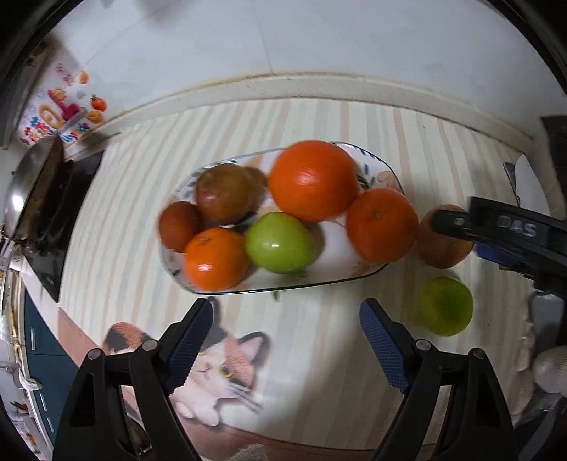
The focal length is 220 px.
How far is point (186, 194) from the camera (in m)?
0.249
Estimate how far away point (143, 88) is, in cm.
29.1
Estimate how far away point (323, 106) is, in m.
0.292
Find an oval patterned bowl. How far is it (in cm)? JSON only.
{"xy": [383, 174], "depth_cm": 21.4}
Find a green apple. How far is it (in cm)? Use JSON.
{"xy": [445, 307], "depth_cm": 14.5}
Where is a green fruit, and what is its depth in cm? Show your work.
Pixel: (278, 243)
Edges: (250, 258), (307, 229)
Span in the image = √((307 − 250)² + (258 − 229)²) = 64 px
Actual span ≈ 5.5 cm
Depth = focal length × actual span / span in the image = 220 × 5.5 / 64 = 18.9 cm
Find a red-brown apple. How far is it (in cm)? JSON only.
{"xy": [441, 248], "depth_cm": 16.1}
